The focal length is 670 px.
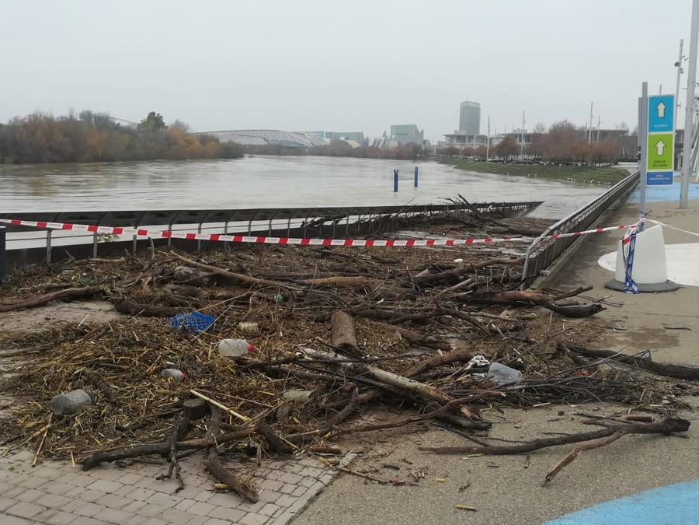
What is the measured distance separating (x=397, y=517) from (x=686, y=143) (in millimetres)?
28614

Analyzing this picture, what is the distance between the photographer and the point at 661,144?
15163mm

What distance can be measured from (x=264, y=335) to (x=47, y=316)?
2913 millimetres

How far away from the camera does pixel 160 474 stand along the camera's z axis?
4237 mm

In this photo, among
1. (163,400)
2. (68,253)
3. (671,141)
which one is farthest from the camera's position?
(671,141)

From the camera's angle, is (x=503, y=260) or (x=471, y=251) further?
(x=471, y=251)

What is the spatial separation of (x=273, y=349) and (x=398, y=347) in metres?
1.34

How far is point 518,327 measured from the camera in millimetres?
7694

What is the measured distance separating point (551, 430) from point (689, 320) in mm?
4594

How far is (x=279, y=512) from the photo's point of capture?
3789 millimetres

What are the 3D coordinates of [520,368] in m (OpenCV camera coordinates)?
(1.60, 0.99, 6.20)

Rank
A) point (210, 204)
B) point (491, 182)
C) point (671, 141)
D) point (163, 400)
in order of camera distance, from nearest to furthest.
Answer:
1. point (163, 400)
2. point (671, 141)
3. point (210, 204)
4. point (491, 182)

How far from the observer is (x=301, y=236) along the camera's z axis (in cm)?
1567

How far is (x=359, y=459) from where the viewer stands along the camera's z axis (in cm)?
450

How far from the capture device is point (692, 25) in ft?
82.7

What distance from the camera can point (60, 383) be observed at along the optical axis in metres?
5.48

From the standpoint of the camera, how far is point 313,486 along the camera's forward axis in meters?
4.11

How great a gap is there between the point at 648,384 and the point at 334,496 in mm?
3248

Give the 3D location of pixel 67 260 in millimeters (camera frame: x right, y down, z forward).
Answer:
(-4475, -25, 10735)

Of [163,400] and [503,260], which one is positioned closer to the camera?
[163,400]

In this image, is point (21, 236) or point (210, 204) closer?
point (21, 236)

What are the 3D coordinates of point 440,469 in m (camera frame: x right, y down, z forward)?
(0.60, 1.35, 4.35)

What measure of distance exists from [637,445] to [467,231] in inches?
606
